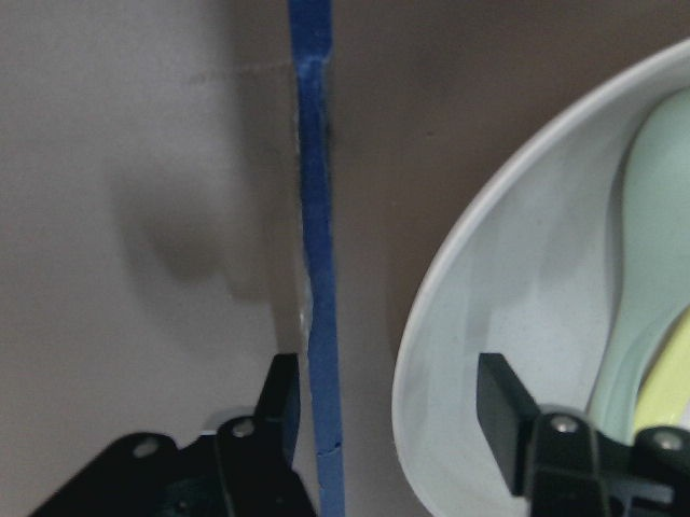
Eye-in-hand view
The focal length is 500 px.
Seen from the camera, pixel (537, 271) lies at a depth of 0.162 metres.
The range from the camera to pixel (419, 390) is 0.177 metres.
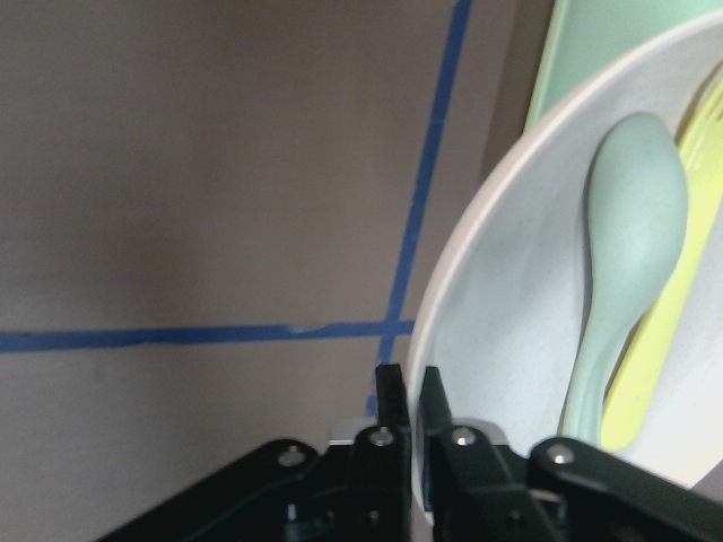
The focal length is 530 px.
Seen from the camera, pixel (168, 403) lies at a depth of 0.285 metres.
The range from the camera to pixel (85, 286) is 0.247 metres.
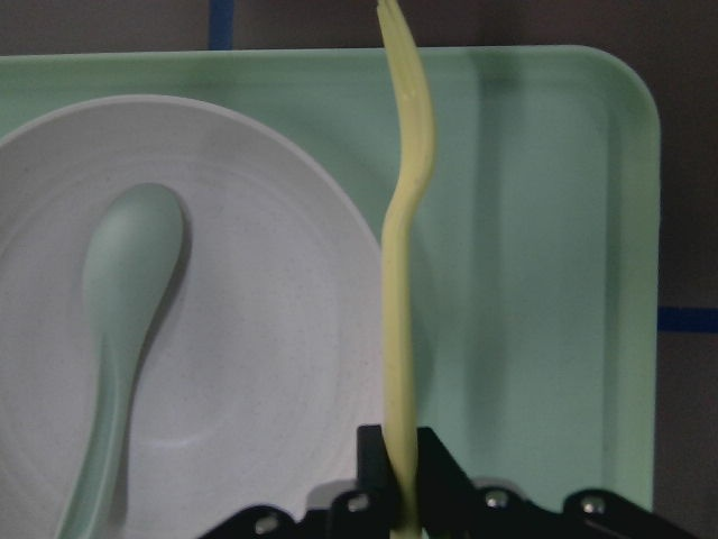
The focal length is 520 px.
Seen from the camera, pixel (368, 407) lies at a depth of 0.204 metres.
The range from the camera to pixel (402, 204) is 0.150 metres.
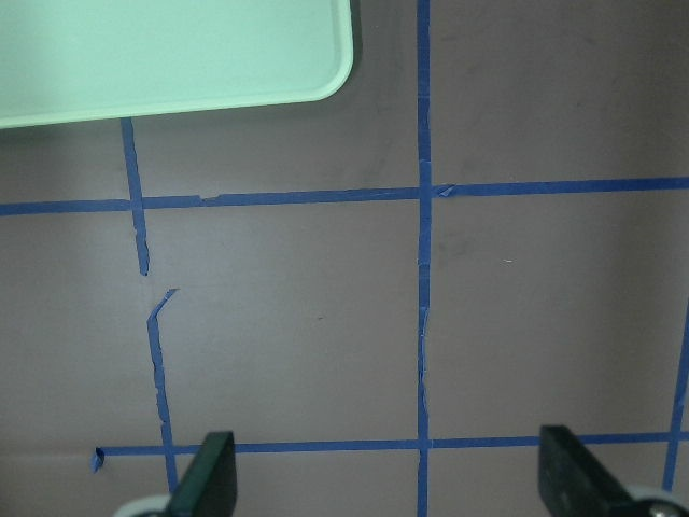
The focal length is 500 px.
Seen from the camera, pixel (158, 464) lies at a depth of 0.490 metres.
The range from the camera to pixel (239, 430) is 0.480 metres.
